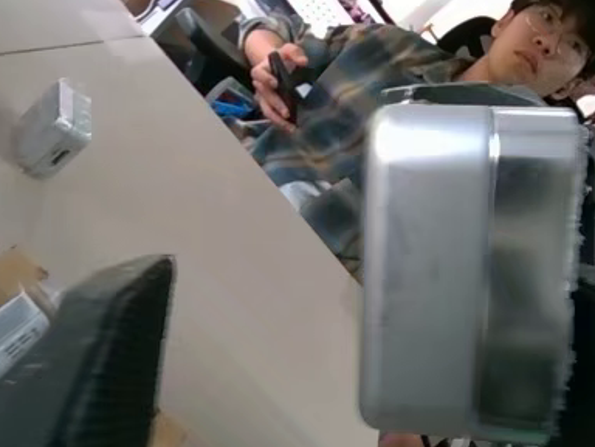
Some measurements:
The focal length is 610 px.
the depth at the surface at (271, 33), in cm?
105.7
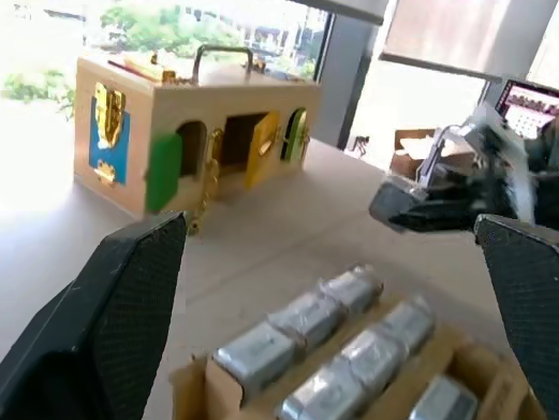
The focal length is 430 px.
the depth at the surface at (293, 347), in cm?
24.1
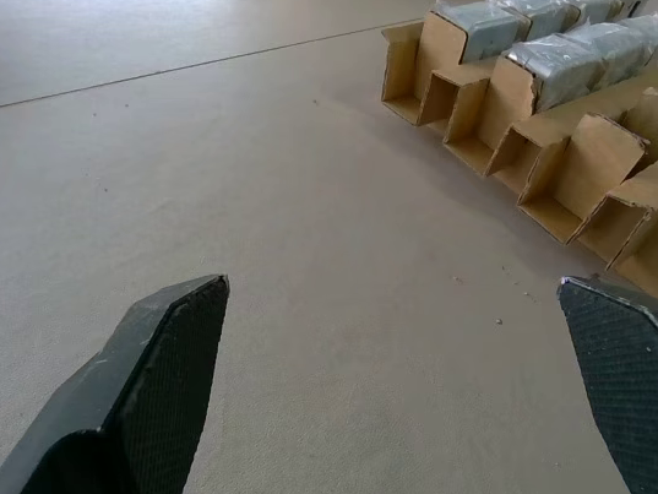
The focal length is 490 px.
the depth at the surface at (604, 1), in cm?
28.2
